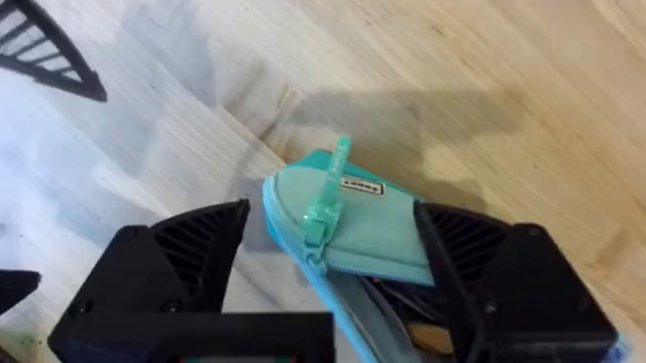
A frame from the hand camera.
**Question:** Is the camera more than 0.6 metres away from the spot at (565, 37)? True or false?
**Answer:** False.

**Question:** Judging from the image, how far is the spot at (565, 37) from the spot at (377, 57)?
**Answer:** About 0.132 metres.

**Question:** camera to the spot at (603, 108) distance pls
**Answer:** About 0.263 metres.

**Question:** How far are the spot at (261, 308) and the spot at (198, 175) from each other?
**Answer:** About 0.118 metres.

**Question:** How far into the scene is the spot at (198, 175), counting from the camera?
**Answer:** About 0.288 metres.

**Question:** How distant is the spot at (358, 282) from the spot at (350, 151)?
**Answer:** About 0.098 metres.

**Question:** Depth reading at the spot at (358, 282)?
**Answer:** About 0.230 metres.

